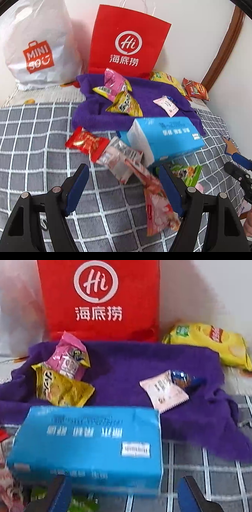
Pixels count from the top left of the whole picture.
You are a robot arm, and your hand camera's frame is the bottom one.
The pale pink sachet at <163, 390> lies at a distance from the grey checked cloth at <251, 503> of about twenty centimetres.
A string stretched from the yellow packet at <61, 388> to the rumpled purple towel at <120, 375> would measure twelve centimetres.
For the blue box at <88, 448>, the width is nine centimetres.
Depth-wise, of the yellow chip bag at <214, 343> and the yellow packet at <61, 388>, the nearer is the yellow packet.
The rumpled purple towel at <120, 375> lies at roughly forty centimetres from the camera.
